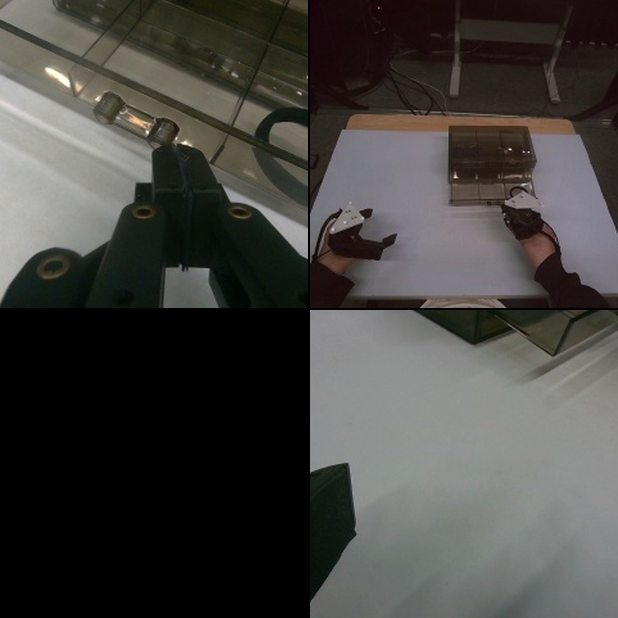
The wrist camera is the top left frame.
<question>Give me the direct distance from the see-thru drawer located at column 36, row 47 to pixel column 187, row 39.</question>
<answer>around 10.1cm</answer>
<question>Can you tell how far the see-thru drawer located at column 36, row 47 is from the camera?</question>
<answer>around 11.4cm</answer>
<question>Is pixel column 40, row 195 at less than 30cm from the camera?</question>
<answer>yes</answer>
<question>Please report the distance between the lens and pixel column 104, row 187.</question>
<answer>around 14.0cm</answer>
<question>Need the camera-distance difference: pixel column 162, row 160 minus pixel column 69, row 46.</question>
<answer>around -9.4cm</answer>
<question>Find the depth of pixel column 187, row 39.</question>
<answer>around 17.9cm</answer>
